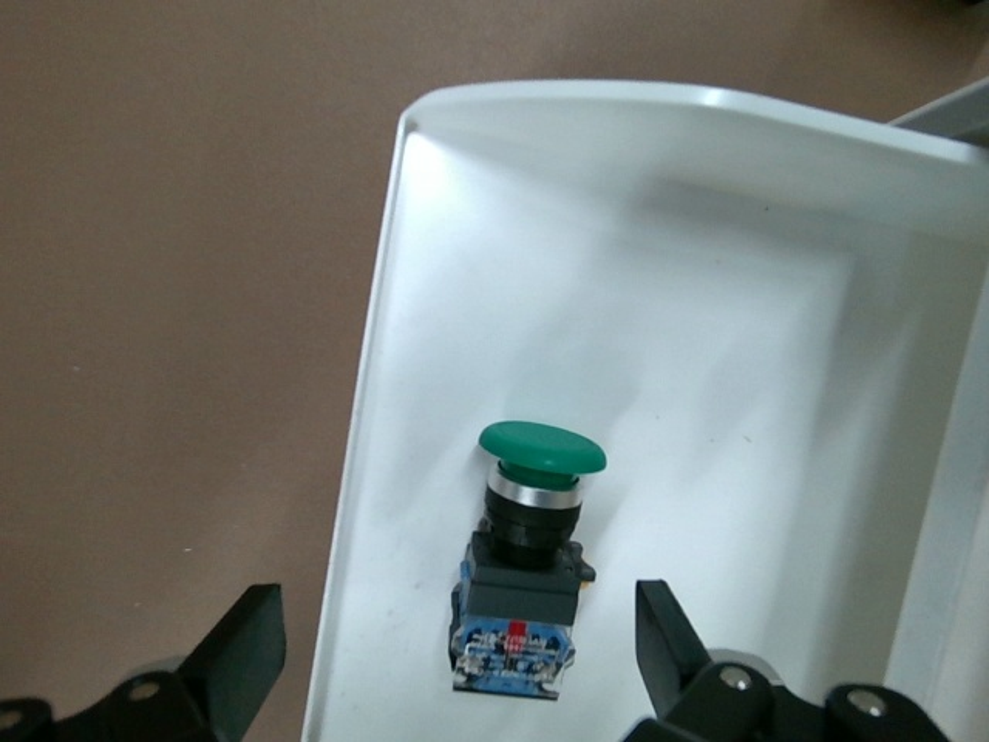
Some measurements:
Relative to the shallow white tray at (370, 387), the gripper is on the right.
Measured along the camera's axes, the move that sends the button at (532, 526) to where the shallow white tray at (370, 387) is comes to 0.05 m to the left, 0.04 m up and 0.02 m forward.
